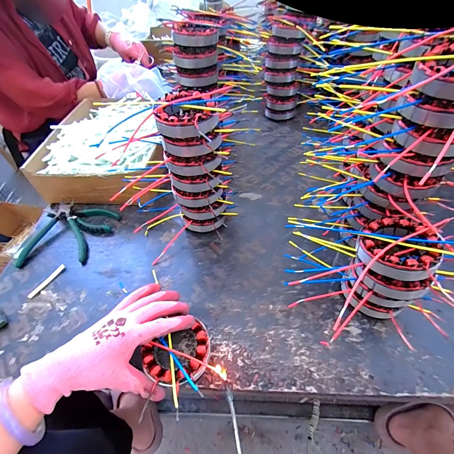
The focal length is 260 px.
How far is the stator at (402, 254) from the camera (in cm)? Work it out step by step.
Edges: (362, 231), (439, 266)
Physical span ≈ 10.2 cm
Span in the image = √((439 − 362)² + (266 − 231)²) = 85 px
Distance from the camera = focal length × physical span / span in the image = 260 × 10.2 / 85 = 31.2 cm
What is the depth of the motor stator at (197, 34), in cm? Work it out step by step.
Edges: (171, 33), (218, 37)
Physical span ≈ 9.0 cm
Span in the image = √((218 − 171)² + (37 − 33)²) = 47 px
Distance from the camera = focal length × physical span / span in the image = 260 × 9.0 / 47 = 49.8 cm
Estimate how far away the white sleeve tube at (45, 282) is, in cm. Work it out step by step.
Edges: (28, 298), (65, 265)
Physical span ≈ 8.2 cm
Span in the image = √((65 − 28)² + (298 − 265)²) = 50 px
Distance from the camera = focal length × physical span / span in the image = 260 × 8.2 / 50 = 42.6 cm
